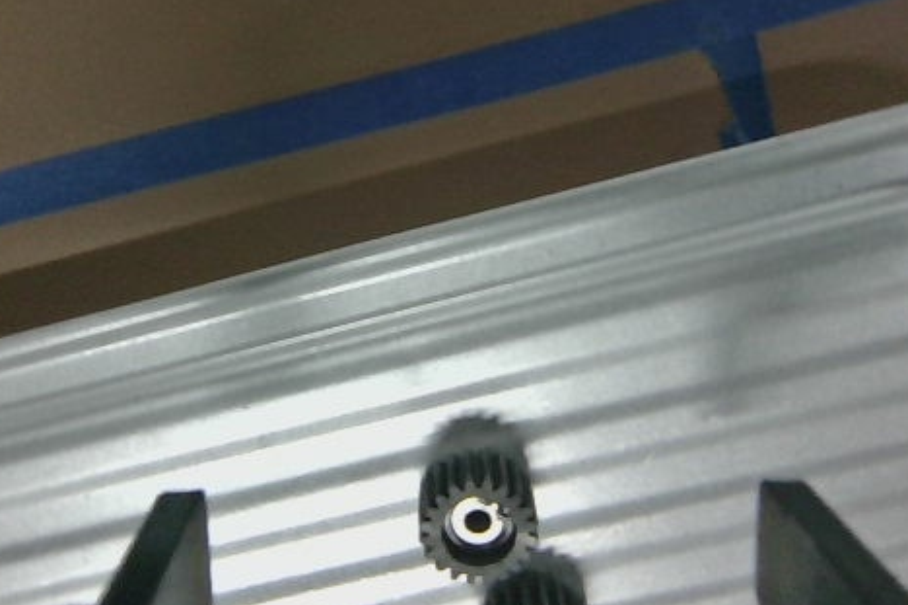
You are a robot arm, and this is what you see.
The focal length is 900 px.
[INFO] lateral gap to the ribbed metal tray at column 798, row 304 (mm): right: 58
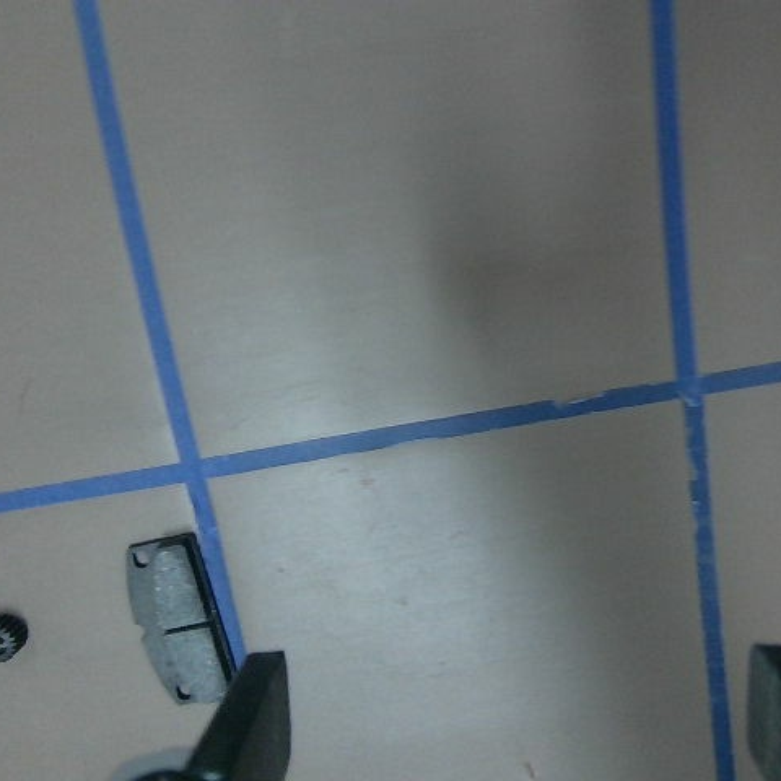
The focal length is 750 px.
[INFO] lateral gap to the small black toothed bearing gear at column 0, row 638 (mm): left: 247
